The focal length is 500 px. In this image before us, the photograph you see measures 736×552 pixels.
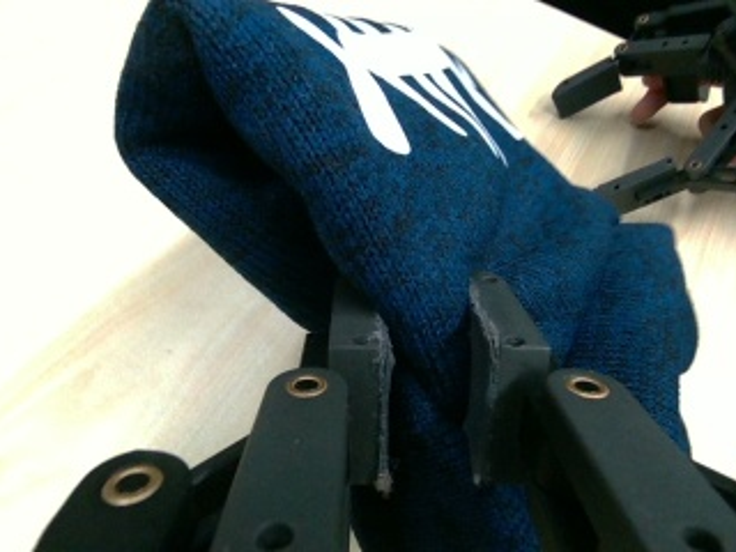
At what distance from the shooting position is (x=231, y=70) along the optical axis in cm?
8.4

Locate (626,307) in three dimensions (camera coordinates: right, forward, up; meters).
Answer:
(0.070, 0.134, -0.008)

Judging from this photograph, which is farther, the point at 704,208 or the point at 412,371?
the point at 704,208

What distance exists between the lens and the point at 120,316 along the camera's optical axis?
20.7 cm

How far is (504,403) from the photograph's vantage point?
78 millimetres

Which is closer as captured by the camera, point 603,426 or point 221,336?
point 603,426

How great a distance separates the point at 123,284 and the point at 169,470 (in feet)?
0.583

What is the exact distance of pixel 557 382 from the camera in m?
0.071

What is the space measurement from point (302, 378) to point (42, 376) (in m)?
0.164

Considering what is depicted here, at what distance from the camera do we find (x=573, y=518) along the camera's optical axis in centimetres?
6.4

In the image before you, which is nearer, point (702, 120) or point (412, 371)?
point (412, 371)

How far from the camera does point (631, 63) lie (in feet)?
0.985

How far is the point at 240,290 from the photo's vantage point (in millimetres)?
221

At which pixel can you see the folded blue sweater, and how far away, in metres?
(426, 194), 0.098 metres

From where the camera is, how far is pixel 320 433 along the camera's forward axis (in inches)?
2.40

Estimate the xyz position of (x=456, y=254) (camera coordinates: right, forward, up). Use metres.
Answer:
(0.017, 0.098, 0.004)

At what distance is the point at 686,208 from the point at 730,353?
9.7 centimetres

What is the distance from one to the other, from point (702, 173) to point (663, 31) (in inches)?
4.21
